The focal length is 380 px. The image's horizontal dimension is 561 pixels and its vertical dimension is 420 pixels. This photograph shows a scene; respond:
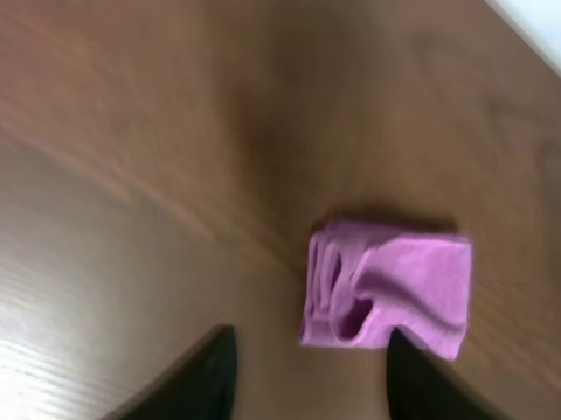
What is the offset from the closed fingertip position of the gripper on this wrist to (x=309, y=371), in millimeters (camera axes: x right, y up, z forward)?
(19, -105, 230)

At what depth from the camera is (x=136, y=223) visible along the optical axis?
0.901ft

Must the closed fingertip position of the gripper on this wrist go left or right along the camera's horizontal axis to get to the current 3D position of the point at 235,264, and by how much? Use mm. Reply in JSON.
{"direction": "left", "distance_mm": 41}

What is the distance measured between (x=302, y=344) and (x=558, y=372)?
359 millimetres

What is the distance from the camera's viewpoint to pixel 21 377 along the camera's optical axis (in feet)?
0.834

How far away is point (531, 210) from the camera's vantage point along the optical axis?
0.418m

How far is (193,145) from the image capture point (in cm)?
28.7

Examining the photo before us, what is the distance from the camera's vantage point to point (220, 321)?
297 millimetres

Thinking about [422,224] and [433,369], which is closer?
[433,369]

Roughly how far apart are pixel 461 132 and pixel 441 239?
128mm

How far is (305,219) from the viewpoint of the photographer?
32.0 cm

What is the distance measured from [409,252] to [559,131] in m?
0.288

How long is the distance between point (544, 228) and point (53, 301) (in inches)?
19.44

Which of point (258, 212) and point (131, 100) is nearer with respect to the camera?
point (131, 100)

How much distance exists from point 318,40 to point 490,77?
0.675 feet

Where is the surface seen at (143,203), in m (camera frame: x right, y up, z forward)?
(-0.096, 0.005, 0.276)

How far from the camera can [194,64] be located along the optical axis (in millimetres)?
285

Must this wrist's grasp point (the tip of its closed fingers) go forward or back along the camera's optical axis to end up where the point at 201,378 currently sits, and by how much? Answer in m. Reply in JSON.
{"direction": "back", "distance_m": 0.025}

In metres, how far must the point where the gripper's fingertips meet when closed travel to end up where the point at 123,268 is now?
0.212

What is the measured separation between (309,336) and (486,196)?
0.806 feet

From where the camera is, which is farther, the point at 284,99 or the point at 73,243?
the point at 284,99

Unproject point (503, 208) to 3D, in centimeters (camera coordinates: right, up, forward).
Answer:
(24.7, 0.2, 40.2)

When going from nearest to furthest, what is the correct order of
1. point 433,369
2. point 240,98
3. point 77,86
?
1. point 433,369
2. point 77,86
3. point 240,98

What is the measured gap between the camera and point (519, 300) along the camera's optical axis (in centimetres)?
41.5

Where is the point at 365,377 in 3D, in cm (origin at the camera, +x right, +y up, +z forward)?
(7.8, -15.5, 34.5)

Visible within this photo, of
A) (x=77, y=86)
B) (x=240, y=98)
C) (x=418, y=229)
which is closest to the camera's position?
(x=77, y=86)

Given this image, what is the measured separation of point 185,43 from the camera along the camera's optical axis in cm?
28.2
